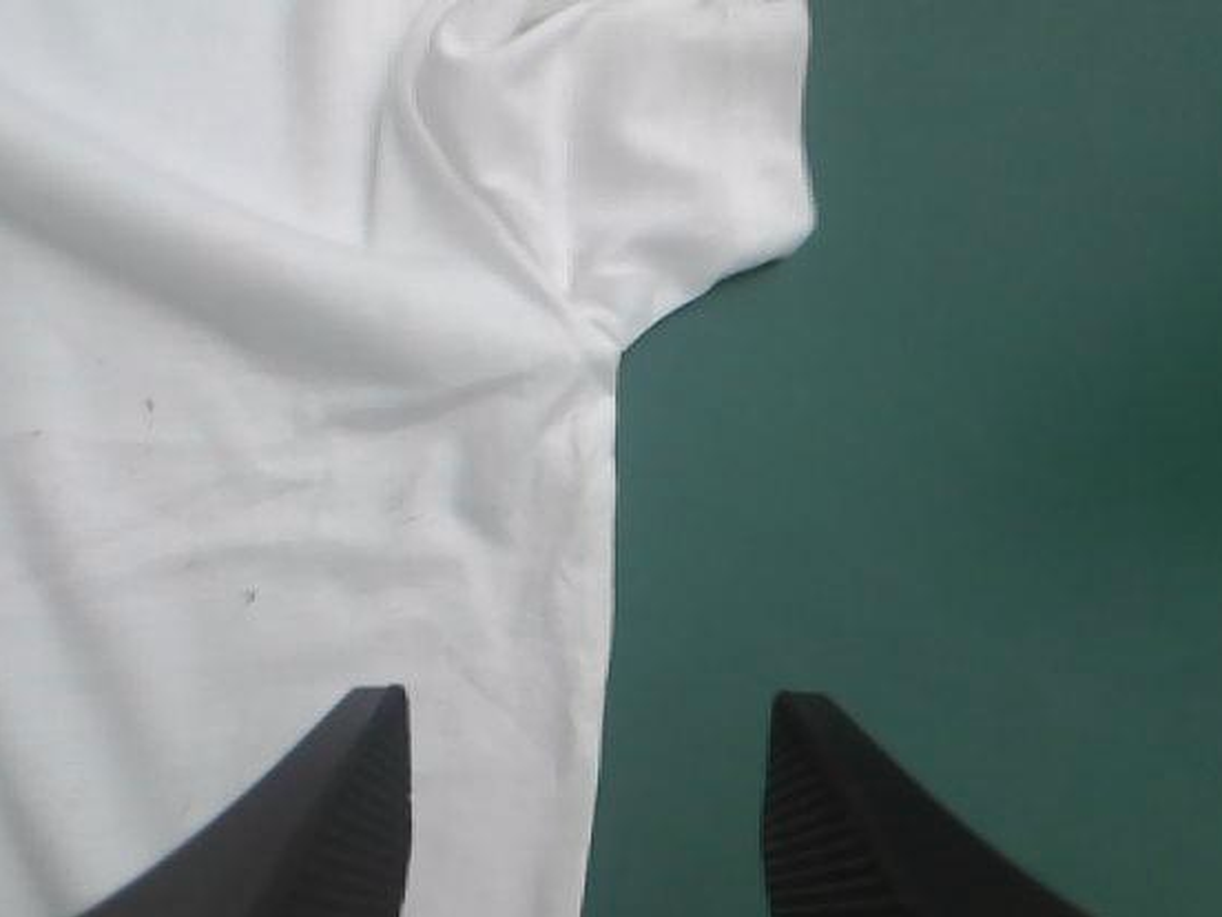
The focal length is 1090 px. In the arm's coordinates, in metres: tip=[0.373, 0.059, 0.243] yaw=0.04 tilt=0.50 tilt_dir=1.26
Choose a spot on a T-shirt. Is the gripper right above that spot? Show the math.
T-shirt: pixel (262, 297)
Going straight down, the gripper lands at: (463, 671)
Offset right in the image ≈ -0.053 m
Offset up in the image ≈ 0.093 m
Image right, in the arm's axes = (cos(yaw), sin(yaw)) = (cos(0.04), sin(0.04)) = (0.999, 0.040)
Image up, in the arm's axes = (-sin(yaw), cos(yaw)) = (-0.040, 0.999)
Move = offset right * image right + offset up * image up = -0.053 * (0.999, 0.040) + 0.093 * (-0.040, 0.999) = (-0.057, 0.091) m
Goal = tip + move = (0.373, 0.059) + (-0.057, 0.091) = (0.316, 0.150) m
Length of the move = sqrt((-0.057)^2 + 0.091^2) = 0.107 m
Lined up (within 0.02 m)? 0.107 >= 0.02, so no
